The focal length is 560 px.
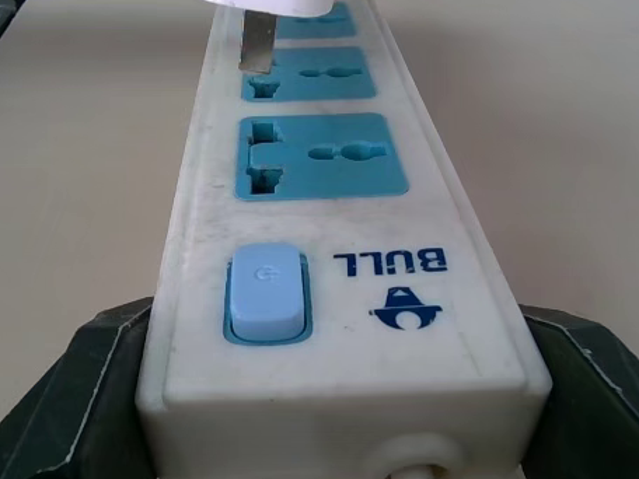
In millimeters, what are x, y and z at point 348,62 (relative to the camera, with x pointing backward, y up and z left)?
(-145, 45, -7)

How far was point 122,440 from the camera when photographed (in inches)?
2.53

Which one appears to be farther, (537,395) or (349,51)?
(349,51)

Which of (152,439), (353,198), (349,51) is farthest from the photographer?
(349,51)

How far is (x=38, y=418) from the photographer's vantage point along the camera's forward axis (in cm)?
5.9

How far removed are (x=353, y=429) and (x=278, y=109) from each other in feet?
0.25

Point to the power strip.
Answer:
(320, 195)

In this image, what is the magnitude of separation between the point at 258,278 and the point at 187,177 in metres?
0.04

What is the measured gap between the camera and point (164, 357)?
0.07 meters

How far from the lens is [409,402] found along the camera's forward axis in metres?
0.07

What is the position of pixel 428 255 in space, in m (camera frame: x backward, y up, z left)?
(-0.087, -0.003, -0.017)

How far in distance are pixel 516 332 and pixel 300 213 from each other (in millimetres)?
39

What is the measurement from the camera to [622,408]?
2.50 inches

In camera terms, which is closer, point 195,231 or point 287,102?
point 195,231

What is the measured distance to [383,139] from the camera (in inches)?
4.51

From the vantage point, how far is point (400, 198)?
0.10m

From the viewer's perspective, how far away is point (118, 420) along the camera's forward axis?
64 mm
